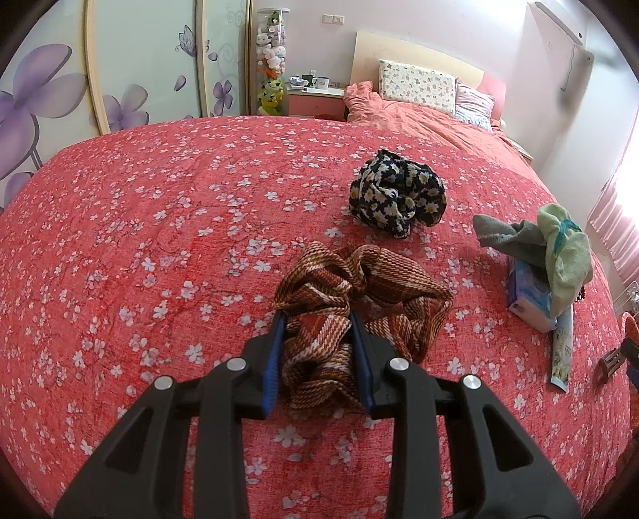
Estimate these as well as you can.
nearer the camera? the brown plaid scrunchie near column 360, row 292 or the bed near column 140, row 224
[A] the brown plaid scrunchie
[B] the bed
=> [A] the brown plaid scrunchie
The brown plaid scrunchie near column 360, row 292 is how far from the bed near column 140, row 224?
[A] 29.2 cm
[B] 18.6 cm
=> [B] 18.6 cm
What's the camera's distance to the surface at column 363, row 377?
[A] 1.4 cm
[B] 4.4 cm
[C] 2.5 cm
[D] 7.9 cm
=> [D] 7.9 cm
What's the distance between the surface at column 324, row 136 and the surface at column 258, row 171?
[A] 19.2 cm
[B] 30.2 cm
[C] 12.2 cm
=> [C] 12.2 cm
